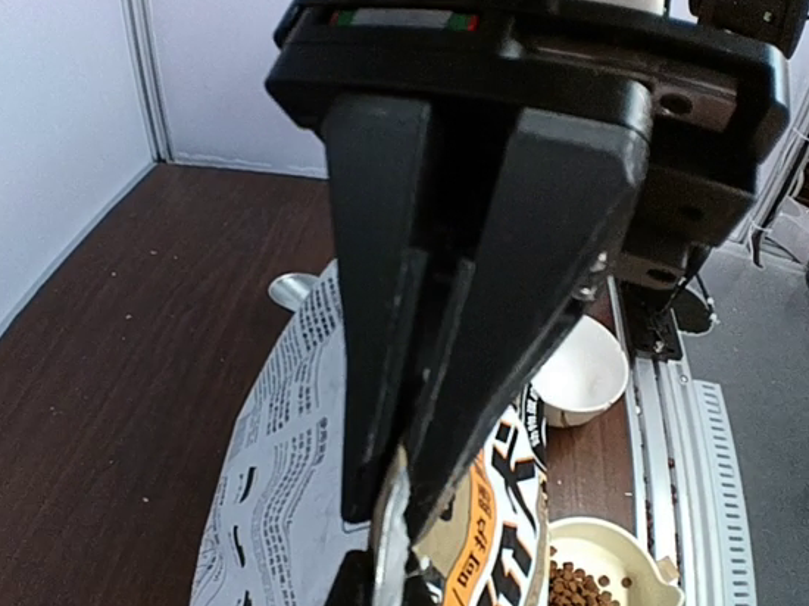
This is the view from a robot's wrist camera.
the white bowl at (x=599, y=547) along-axis distance ahead of gripper (cm)	16.0
required lateral move for the white bowl at (x=599, y=547)	right
